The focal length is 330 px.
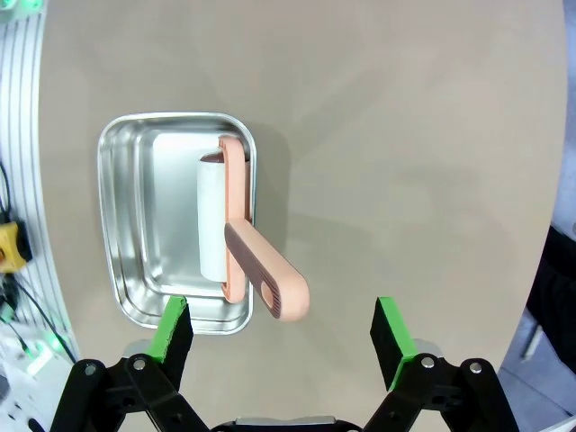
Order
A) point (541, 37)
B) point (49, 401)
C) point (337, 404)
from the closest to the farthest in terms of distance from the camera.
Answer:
point (541, 37) < point (337, 404) < point (49, 401)

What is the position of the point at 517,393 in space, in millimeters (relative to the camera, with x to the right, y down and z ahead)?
(1357, 1025, 1406)

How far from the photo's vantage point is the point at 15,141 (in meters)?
0.406

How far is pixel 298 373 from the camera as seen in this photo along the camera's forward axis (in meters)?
0.361

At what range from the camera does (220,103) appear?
0.272m

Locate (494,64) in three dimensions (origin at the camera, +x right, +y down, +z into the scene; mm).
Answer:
(212, -162, 262)

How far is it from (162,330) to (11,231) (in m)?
0.524

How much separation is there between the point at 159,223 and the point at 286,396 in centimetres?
26.1

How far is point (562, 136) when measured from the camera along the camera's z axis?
28.2 centimetres

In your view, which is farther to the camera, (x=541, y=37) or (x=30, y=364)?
(x=30, y=364)

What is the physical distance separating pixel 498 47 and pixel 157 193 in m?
0.379

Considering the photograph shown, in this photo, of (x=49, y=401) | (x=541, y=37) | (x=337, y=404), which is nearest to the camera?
(x=541, y=37)

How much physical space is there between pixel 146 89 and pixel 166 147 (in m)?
0.059

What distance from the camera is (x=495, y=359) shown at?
14.62 inches

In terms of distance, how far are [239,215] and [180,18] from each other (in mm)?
191

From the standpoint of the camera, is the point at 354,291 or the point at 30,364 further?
the point at 30,364

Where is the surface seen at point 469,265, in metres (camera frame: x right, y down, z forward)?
(0.202, 0.049, 0.326)

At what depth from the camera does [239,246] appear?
0.209 m

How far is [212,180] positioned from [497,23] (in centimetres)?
32.9

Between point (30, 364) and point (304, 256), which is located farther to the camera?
point (30, 364)

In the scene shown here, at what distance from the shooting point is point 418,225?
12.21 inches

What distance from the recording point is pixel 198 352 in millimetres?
349

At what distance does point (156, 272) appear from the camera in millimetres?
315
